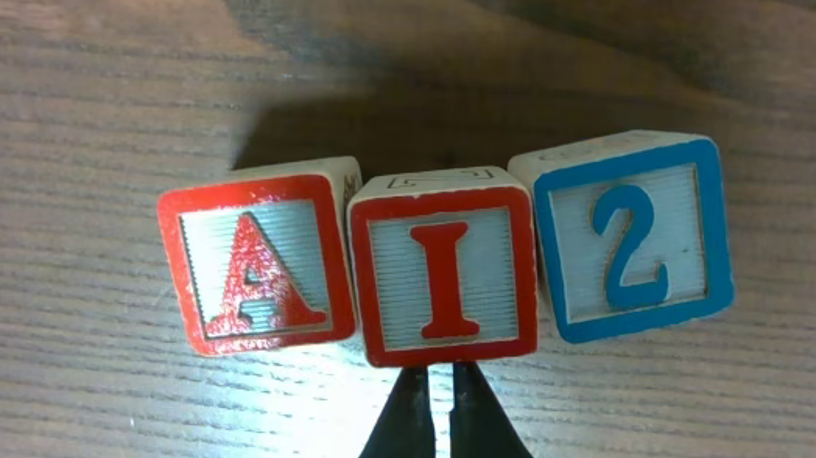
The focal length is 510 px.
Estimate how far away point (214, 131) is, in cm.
10.8
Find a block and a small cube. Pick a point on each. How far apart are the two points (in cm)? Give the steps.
Block: at (625, 187), depth: about 7.9 cm
Small cube: at (441, 225), depth: about 7.9 cm
Difference across the image: about 3.0 cm
Depth difference = 7.9 - 7.9 = 0.0 cm
Straight-line distance = sqrt(difference across the image^2 + depth difference^2) = sqrt(3.0^2 + 0.0^2) = 3.0 cm
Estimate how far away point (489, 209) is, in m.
0.079
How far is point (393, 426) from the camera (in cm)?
6.9
